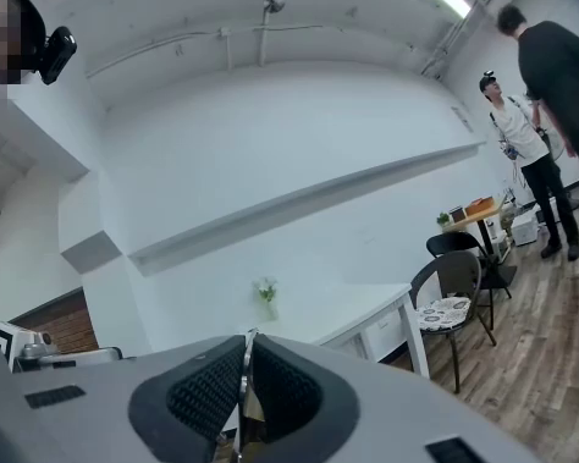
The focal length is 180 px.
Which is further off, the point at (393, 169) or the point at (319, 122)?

Probably the point at (393, 169).

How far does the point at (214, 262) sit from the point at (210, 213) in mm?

It's about 336 millimeters.

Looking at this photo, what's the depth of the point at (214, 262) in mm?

Looks like 1161 millimeters.

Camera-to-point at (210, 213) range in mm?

It's 1087 millimeters away.

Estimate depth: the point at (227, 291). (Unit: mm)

Estimated at 1128 millimeters.

